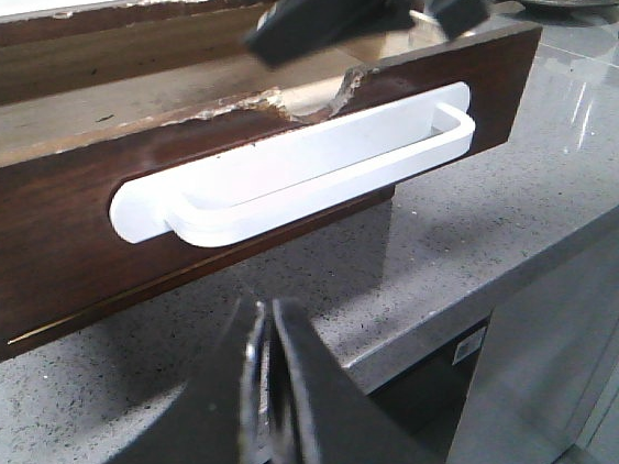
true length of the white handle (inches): 7.2
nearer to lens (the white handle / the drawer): white handle
